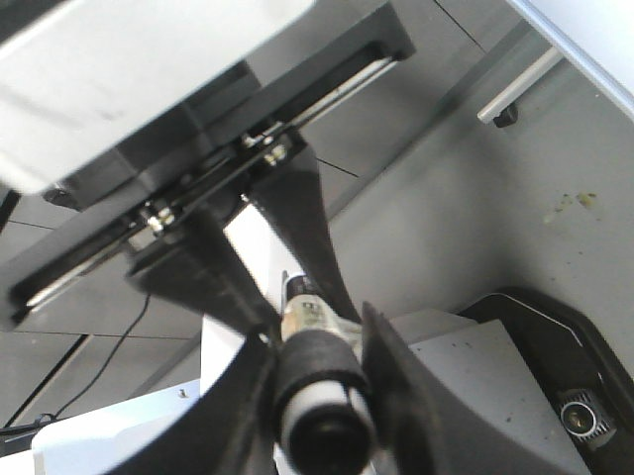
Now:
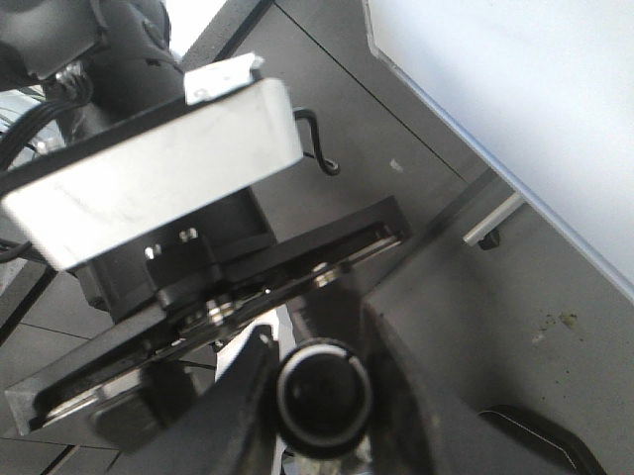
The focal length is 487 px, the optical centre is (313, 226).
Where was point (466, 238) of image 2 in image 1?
[480, 115]
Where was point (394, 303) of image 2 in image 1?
[400, 189]
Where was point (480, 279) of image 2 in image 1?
[493, 160]
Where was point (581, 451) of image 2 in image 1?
[590, 331]
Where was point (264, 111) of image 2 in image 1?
out of view
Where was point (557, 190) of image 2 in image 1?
[610, 35]
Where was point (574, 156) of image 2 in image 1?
out of view
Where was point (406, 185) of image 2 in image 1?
[415, 55]
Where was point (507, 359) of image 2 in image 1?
[517, 242]
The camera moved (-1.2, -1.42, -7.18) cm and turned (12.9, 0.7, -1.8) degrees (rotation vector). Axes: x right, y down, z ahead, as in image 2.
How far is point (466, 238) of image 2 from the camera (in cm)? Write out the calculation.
Same point in image 1: (480, 115)
Lens distortion: small
With the camera's turn undone = (480, 115) rotated by (-12.9, -0.7, 1.8) degrees = (471, 232)
Parallax in y = 232 - 238 = -6 px, too small to triangulate
Depth by eye: about 113.8 cm
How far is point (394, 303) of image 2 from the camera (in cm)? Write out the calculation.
Same point in image 1: (400, 189)
Lens distortion: small
With the camera's turn undone = (400, 189) rotated by (-12.9, -0.7, 1.8) degrees = (394, 302)
Parallax in y = 302 - 303 = -1 px, too small to triangulate
Depth by eye: about 128.0 cm
